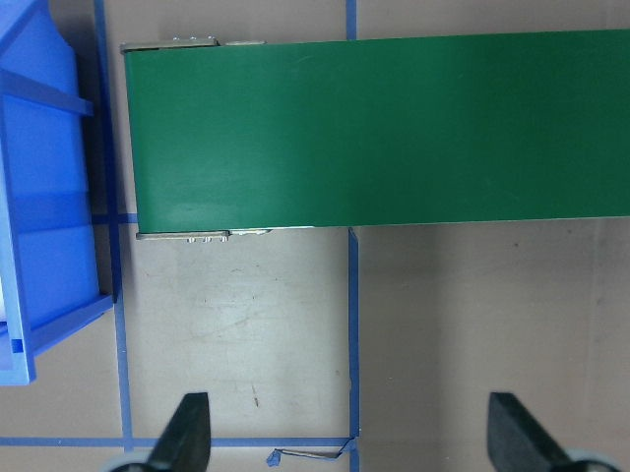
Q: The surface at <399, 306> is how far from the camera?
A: Approx. 0.458 metres.
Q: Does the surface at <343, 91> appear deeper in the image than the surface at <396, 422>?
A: No.
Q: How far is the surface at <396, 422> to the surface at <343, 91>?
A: Approx. 0.332 metres.
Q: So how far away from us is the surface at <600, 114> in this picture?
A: Approx. 0.368 metres.
